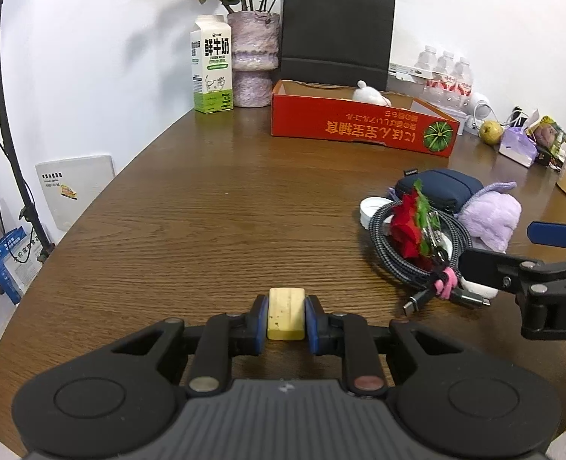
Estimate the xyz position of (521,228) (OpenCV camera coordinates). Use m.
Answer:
(0.306, -0.003, 0.264)

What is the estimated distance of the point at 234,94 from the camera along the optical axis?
61.5 centimetres

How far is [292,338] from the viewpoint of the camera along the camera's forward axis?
0.14 meters

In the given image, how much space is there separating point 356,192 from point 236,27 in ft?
1.62

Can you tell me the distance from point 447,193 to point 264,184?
0.629ft

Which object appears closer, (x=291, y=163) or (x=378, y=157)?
(x=291, y=163)

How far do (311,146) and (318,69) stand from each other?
11.43 inches

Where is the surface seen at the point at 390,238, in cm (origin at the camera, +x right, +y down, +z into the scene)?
(8.7, 0.7, 21.5)

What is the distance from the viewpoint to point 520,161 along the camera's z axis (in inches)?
19.73

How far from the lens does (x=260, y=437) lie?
4.2cm

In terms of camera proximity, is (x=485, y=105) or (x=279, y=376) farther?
(x=485, y=105)

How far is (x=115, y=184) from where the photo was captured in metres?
0.30

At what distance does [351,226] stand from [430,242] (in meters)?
0.08

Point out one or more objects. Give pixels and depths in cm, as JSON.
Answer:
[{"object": "wooden table", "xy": [198, 222], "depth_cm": 24.4}, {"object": "yellow block", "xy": [285, 313], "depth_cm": 14.4}]

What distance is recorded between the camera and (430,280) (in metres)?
0.17

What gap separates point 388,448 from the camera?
0.04m

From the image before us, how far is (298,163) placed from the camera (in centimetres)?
35.5

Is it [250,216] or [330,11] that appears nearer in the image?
[250,216]
